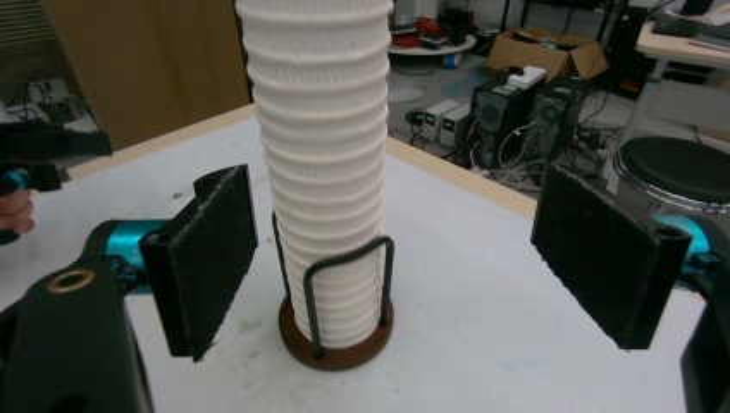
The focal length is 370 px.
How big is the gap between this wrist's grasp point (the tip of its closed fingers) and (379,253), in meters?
0.171

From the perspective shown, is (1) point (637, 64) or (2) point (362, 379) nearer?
(2) point (362, 379)

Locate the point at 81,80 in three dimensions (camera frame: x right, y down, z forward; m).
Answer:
(-1.243, -0.559, 1.631)

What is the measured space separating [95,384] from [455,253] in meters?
0.401

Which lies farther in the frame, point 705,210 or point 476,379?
point 705,210

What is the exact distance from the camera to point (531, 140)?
1722 mm

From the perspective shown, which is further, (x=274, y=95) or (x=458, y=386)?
(x=458, y=386)

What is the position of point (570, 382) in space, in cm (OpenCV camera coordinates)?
(17.0, 14.5, 30.5)

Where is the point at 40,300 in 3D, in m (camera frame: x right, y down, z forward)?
(-0.051, 0.015, 0.058)

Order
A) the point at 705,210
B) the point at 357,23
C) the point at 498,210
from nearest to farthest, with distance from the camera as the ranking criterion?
the point at 357,23 < the point at 498,210 < the point at 705,210

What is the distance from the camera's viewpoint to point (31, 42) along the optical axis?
2026 millimetres

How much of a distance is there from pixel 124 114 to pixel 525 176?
1.920 meters

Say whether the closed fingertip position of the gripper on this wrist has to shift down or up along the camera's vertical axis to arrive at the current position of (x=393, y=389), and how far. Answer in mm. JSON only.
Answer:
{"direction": "down", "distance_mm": 140}

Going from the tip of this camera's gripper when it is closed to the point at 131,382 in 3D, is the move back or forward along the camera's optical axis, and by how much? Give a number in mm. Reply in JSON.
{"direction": "back", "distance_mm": 66}

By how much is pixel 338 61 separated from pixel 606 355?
1.101ft

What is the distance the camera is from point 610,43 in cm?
236.9

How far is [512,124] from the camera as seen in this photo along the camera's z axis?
5.415ft

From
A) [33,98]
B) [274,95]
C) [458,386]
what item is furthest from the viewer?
[33,98]

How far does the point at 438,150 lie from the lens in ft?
6.224

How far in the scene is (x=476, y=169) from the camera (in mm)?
1712

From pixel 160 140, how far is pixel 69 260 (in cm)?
31.0

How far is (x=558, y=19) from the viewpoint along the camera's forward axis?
2.845 m

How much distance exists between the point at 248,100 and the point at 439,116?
1079 mm

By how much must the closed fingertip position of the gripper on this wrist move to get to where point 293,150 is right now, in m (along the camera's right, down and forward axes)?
(-0.047, -0.039, 0.091)

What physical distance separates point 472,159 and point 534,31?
154.1 cm

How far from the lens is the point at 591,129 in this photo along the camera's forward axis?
1.874 metres

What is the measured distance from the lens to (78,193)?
0.509 meters
